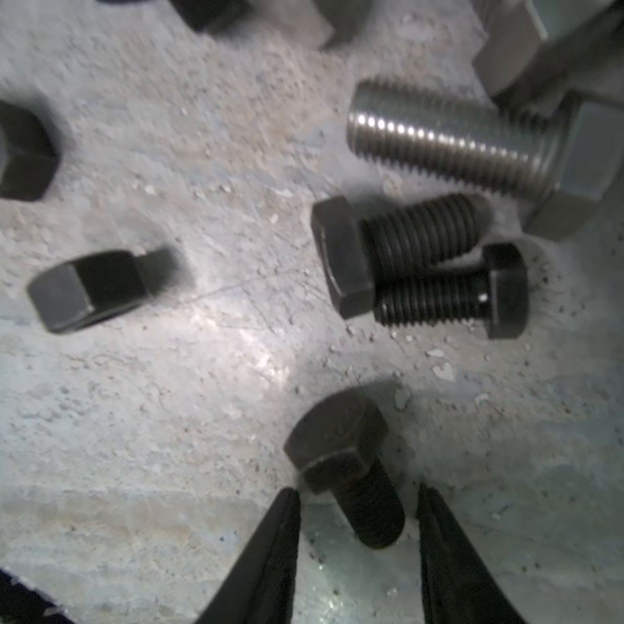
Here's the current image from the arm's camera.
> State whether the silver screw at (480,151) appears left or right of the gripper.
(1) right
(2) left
1
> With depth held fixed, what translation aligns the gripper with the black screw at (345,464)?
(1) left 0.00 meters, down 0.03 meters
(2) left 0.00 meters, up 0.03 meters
2
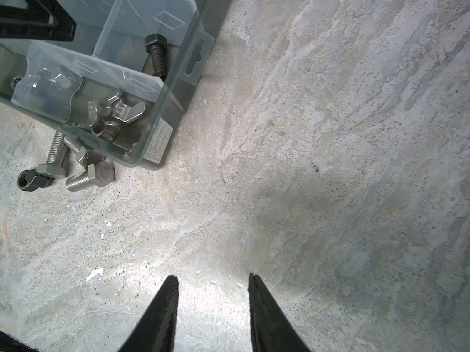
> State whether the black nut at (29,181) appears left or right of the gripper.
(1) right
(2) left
2
